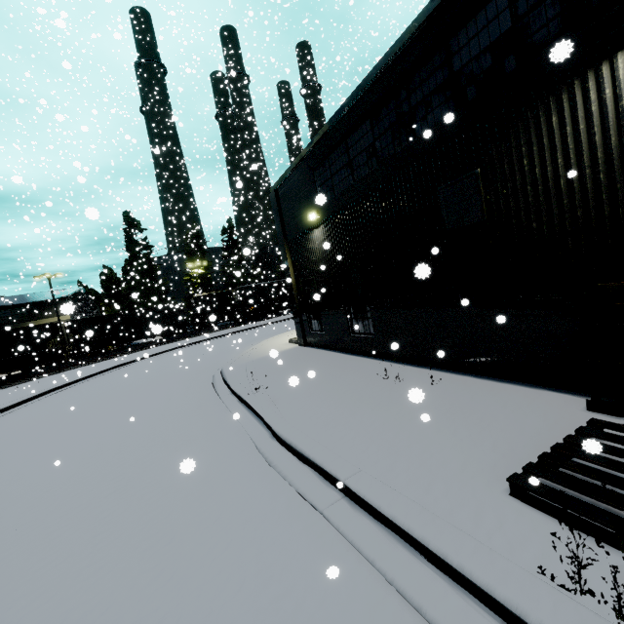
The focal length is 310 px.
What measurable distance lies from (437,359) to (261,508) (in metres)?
5.73

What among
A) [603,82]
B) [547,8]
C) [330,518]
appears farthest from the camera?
[547,8]

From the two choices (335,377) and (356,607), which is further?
(335,377)

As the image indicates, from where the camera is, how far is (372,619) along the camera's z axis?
8.86 feet

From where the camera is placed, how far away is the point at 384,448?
4844 mm

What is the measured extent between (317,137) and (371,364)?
7965 mm

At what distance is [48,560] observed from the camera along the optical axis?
4.20 meters

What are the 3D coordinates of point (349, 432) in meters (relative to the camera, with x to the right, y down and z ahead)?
(0.68, 2.17, 5.62)

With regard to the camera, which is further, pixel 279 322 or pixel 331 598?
pixel 279 322

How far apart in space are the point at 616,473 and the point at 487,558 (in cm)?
202

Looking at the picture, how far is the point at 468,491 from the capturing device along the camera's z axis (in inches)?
142

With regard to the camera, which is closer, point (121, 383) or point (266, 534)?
point (266, 534)

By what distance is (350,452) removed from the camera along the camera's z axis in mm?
4922

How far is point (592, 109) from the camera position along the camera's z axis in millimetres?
4613

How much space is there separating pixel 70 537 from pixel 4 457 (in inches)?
245

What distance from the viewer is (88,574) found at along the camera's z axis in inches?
150

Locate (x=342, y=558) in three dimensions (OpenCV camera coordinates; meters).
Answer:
(0.33, 2.65, 3.36)

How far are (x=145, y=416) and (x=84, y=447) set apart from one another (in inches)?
70.0

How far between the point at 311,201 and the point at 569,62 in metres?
8.59

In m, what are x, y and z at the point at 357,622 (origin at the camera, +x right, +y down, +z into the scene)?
(0.39, 2.68, 2.69)

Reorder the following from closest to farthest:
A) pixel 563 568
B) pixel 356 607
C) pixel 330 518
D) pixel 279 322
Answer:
1. pixel 563 568
2. pixel 356 607
3. pixel 330 518
4. pixel 279 322

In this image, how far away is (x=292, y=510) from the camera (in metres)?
4.25

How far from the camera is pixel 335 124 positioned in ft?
32.9
